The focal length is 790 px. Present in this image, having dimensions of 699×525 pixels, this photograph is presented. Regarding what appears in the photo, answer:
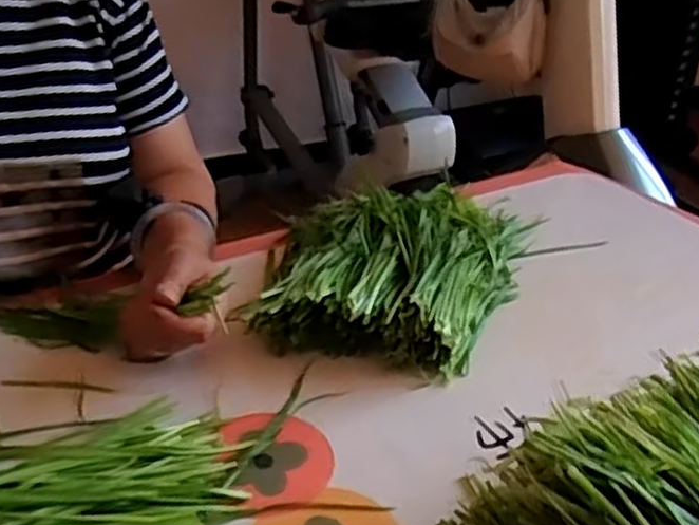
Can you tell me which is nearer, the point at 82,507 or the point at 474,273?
the point at 82,507

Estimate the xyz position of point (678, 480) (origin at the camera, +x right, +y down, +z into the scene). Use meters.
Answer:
(0.175, 0.116, 0.412)

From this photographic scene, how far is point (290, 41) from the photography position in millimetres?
2405

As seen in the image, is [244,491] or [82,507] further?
[244,491]

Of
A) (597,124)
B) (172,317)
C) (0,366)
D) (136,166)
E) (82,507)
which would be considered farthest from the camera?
(597,124)

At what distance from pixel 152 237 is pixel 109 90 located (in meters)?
0.159

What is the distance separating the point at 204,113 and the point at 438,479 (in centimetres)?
246.1

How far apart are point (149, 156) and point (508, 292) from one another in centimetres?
40.1

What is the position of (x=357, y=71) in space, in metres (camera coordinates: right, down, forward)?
(0.021, -0.496, 2.072)

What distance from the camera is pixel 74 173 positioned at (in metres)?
0.751

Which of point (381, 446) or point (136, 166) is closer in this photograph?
point (381, 446)

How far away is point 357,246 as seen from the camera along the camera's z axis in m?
0.722

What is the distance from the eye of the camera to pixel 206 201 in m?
0.862

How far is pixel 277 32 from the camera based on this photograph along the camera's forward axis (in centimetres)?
241.2

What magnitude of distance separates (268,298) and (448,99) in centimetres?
229.3

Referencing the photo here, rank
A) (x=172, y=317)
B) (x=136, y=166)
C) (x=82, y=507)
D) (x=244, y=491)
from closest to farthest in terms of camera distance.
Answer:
(x=82, y=507) < (x=244, y=491) < (x=172, y=317) < (x=136, y=166)

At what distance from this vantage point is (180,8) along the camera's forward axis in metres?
2.737

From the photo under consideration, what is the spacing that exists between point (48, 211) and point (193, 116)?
7.037 feet

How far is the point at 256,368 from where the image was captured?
642mm

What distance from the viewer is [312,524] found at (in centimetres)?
50.7

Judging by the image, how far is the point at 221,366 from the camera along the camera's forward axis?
2.112 ft

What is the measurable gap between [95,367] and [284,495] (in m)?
0.213

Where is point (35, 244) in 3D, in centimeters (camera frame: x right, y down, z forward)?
(-28.7, -1.6, 74.5)
